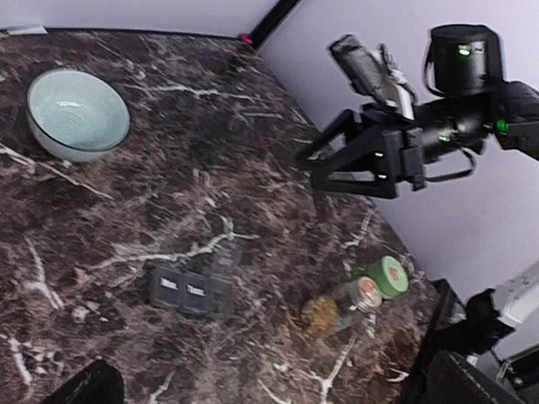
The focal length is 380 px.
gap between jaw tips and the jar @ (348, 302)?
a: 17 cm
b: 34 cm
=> b
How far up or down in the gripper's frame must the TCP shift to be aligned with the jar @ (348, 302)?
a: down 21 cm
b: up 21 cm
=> a
